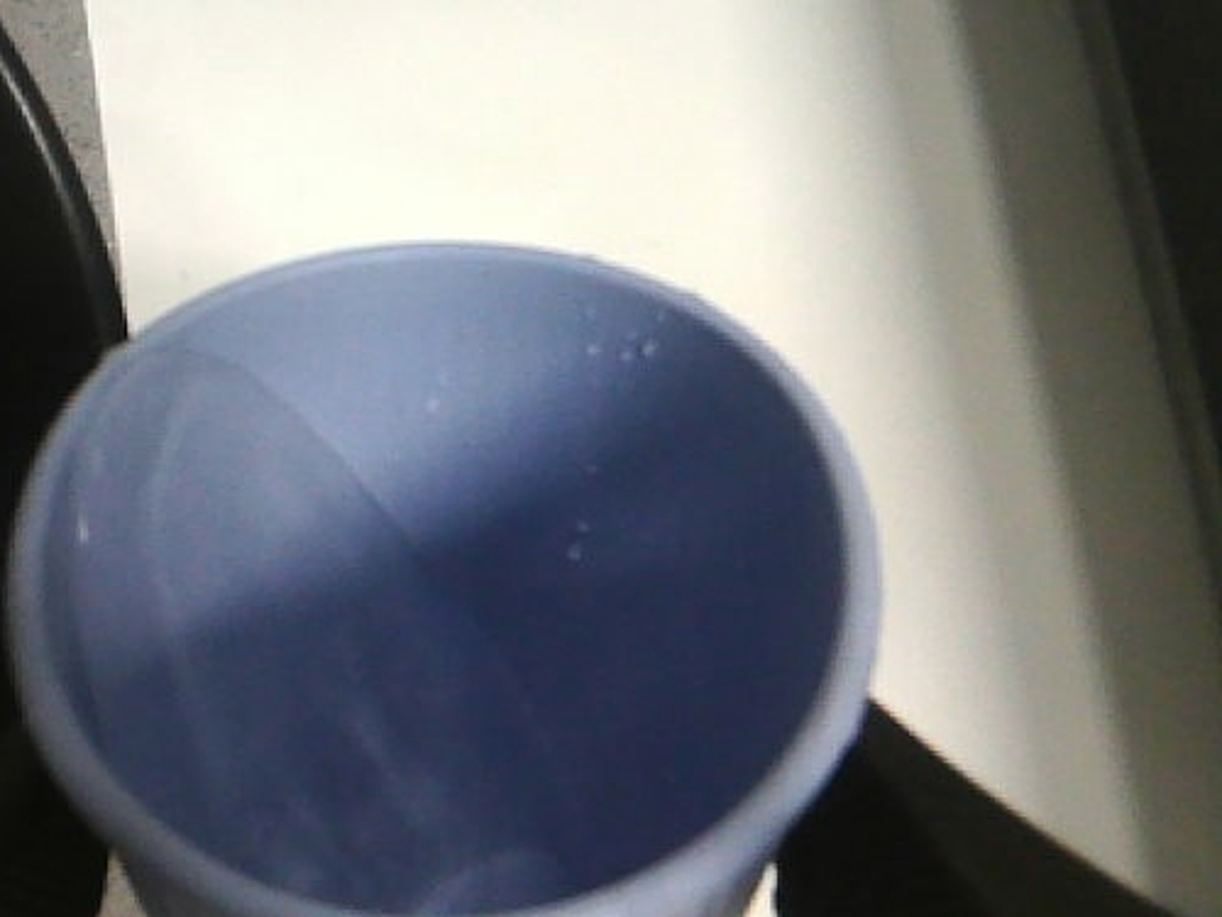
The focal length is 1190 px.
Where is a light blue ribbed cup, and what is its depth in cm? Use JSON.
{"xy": [441, 619], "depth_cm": 16.8}
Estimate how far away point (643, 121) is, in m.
0.35
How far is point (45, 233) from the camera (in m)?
0.19
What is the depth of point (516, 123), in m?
0.37
